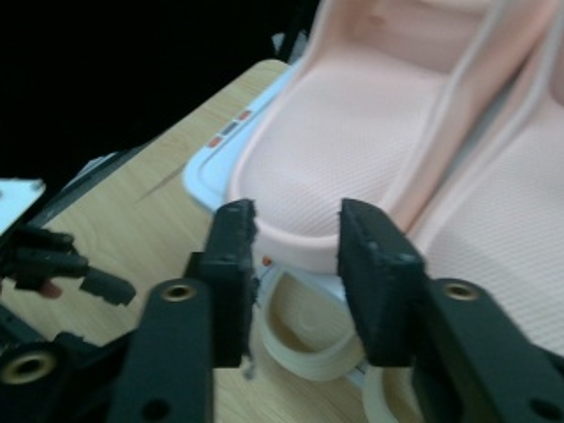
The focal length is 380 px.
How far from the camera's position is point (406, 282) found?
75 mm

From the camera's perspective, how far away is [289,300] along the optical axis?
29.5cm

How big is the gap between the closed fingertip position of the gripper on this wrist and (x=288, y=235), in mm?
51

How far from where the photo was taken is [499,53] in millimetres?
201

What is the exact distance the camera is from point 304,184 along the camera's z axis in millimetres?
192

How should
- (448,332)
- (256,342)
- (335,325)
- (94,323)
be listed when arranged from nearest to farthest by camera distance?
(448,332), (335,325), (256,342), (94,323)

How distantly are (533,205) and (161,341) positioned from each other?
0.174m

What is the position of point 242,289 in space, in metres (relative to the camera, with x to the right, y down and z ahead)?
(-0.008, 0.016, 0.076)

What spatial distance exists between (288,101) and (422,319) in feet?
0.613

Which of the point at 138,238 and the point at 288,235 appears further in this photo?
the point at 138,238

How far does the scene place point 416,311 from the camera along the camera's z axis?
7.5 cm

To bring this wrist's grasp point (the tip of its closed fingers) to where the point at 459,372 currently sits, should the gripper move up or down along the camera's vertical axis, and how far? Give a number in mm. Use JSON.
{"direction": "down", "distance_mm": 17}

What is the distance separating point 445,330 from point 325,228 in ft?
0.373

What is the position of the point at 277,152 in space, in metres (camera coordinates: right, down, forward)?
(-0.003, -0.032, 0.209)

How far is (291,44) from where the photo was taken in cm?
161.3

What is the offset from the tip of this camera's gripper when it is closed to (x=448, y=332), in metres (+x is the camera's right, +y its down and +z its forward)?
(0.023, 0.013, -0.050)

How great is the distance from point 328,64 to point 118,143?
4.257 ft

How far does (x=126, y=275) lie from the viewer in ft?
1.300

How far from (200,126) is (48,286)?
0.289 m

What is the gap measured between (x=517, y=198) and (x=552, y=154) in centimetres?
3.5

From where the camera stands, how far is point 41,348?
0.057 m

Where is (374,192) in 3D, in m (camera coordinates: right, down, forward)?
(0.044, -0.009, 0.184)

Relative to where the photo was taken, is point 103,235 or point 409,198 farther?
point 103,235

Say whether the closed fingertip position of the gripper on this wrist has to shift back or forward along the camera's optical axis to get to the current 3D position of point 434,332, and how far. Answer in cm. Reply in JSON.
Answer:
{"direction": "back", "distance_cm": 4.6}

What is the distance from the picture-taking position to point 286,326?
0.285m

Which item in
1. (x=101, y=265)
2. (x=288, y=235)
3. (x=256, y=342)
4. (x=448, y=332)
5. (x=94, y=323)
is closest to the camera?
(x=448, y=332)

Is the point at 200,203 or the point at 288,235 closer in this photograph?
the point at 288,235
